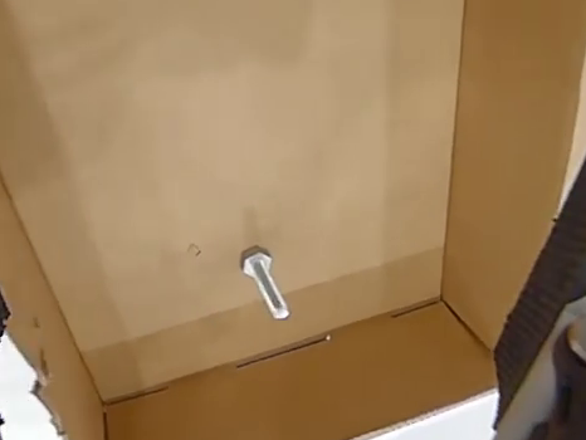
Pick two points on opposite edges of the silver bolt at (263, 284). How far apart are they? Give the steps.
Actual span ≈ 3.4 cm
Endpoints: (252, 248), (274, 318)
Span in pixels = √((274 − 252)² + (318 − 248)²) = 73 px
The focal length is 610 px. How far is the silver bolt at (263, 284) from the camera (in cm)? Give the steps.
Depth = focal length × actual span ÷ span in pixels = 610 × 3.4 ÷ 73 = 28.4 cm
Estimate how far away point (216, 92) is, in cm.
24.4
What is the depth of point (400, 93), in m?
0.272
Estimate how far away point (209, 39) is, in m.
0.232
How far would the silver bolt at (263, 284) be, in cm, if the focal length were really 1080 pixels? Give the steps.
Depth = focal length × actual span ÷ span in pixels = 1080 × 3.4 ÷ 73 = 50.3 cm
